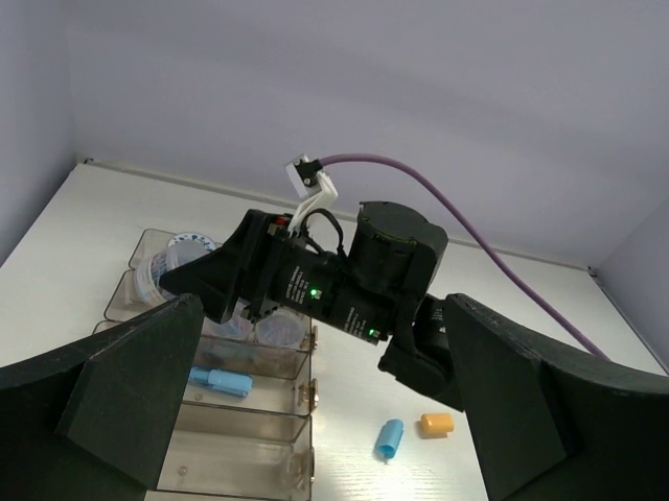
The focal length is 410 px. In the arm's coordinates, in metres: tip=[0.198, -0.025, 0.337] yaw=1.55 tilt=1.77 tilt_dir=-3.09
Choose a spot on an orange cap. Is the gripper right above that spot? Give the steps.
Orange cap: pixel (436, 424)
Going straight down, the gripper lands: below the image
Offset right in the image ≈ 0.235 m
Offset up in the image ≈ 0.156 m
Image right, in the arm's axes = (cos(yaw), sin(yaw)) = (cos(1.55), sin(1.55)) = (0.021, 1.000)
Image up, in the arm's axes = (-sin(yaw), cos(yaw)) = (-1.000, 0.021)
Move = offset right × image right + offset up × image up = 0.235 × (0.021, 1.000) + 0.156 × (-1.000, 0.021) = (-0.151, 0.238) m
Target = tip + move = (0.198, -0.025) + (-0.151, 0.238) = (0.047, 0.213) m
Distance to move = √((-0.151)² + 0.238²) = 0.282 m
Lined up (within 0.02 m)? 0.282 ≥ 0.02, so no
